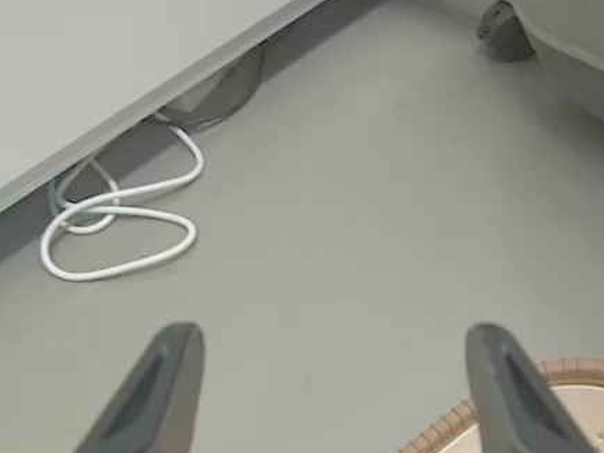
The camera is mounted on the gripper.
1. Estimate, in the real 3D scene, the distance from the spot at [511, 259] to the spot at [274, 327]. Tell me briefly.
roughly 202 millimeters
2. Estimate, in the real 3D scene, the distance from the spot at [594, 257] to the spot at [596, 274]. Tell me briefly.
roughly 17 millimeters
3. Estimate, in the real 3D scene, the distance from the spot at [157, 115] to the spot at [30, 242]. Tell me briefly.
roughly 182 millimeters
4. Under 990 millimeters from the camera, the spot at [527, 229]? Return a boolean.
True
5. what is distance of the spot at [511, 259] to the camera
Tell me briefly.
It's about 551 millimeters away.
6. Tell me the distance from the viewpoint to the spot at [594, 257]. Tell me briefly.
About 533 millimeters.
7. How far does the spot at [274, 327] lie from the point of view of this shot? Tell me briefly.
It's 558 millimeters away.
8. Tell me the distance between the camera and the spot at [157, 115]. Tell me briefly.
It's roughly 741 millimeters from the lens.
